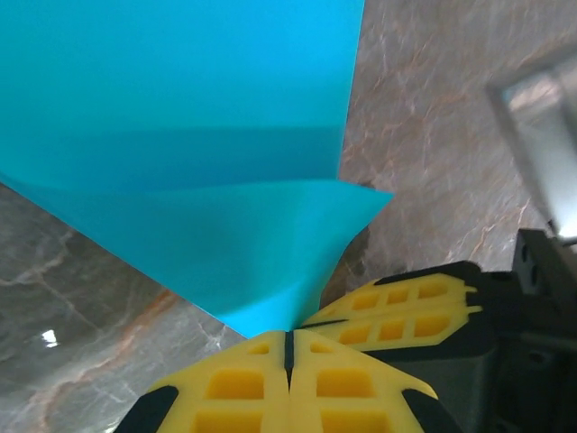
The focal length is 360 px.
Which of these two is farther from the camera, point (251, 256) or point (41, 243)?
point (251, 256)

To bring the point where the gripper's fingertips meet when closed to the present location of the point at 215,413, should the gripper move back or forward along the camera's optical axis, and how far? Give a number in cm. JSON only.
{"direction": "back", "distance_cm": 3.6}

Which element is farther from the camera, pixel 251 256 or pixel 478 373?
pixel 251 256

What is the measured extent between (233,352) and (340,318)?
58mm

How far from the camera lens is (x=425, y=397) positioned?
0.198 ft

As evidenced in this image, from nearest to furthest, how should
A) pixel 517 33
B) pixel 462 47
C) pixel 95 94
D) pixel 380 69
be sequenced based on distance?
pixel 95 94 → pixel 380 69 → pixel 462 47 → pixel 517 33

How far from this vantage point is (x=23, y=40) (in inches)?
2.64

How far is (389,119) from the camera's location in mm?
132

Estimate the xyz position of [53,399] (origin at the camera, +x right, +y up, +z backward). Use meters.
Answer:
(-0.059, -0.047, -0.090)

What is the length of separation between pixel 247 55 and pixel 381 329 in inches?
3.53

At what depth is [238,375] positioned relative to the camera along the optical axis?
71 millimetres

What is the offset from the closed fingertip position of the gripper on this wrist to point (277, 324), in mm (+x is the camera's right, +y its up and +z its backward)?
(-4, -3, -31)

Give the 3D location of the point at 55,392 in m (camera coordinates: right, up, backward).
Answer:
(-0.059, -0.045, -0.090)

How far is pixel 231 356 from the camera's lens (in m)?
0.075

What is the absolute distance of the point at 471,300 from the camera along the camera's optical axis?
0.105m

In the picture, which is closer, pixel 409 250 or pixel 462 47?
pixel 462 47

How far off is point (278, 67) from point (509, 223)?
0.200 metres

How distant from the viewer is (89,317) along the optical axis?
9.0cm

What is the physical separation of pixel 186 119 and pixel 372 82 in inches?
2.69

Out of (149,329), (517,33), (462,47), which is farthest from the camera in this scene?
(517,33)

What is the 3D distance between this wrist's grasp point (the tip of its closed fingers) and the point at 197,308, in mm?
32

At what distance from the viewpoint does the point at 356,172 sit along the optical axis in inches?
5.14

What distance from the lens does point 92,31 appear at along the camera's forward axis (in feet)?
0.238

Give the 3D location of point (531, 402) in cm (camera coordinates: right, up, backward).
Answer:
(6.4, -4.8, -9.1)

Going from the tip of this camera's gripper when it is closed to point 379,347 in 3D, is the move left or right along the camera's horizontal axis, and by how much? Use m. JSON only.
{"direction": "right", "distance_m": 0.026}

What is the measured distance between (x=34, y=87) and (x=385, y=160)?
0.368 feet

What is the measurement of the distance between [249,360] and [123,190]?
4.9cm
